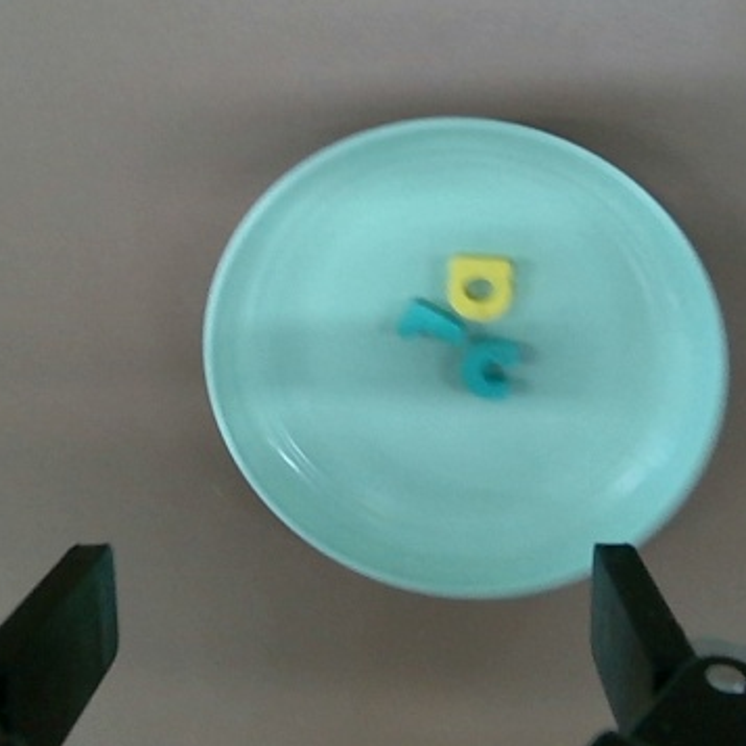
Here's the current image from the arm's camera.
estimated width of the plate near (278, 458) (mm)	196
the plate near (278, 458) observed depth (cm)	33.5
